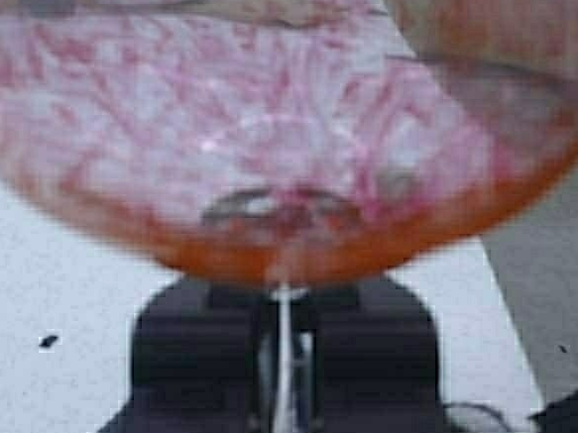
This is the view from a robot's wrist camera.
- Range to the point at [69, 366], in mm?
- 320mm
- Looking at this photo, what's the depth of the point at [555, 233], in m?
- 2.14m
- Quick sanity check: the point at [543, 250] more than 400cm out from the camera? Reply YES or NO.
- NO
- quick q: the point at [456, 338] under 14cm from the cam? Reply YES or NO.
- NO
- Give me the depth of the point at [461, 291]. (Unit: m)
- 0.39m
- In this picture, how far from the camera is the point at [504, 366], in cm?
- 33cm
